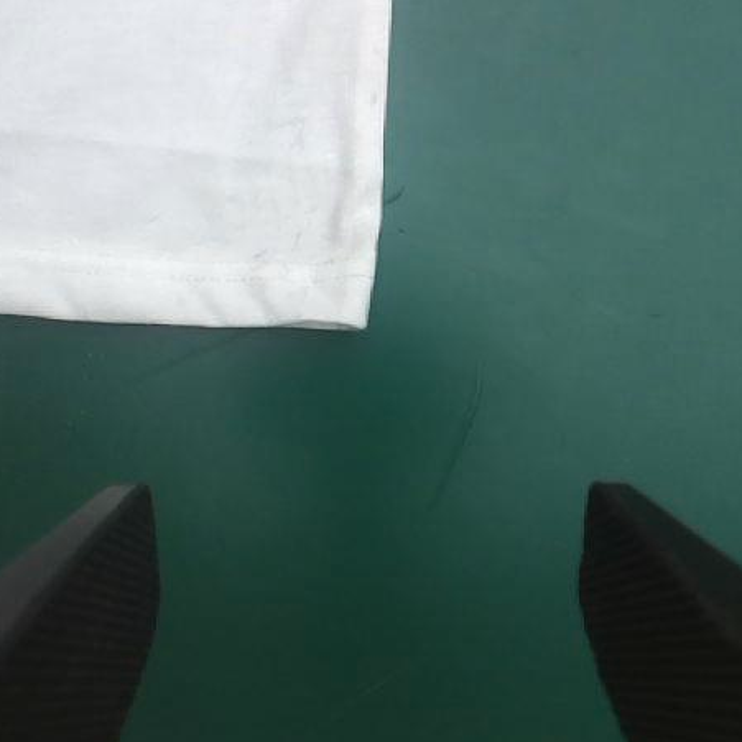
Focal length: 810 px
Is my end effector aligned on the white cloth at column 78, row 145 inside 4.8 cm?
no
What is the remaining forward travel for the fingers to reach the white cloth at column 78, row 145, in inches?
around 5.6 in
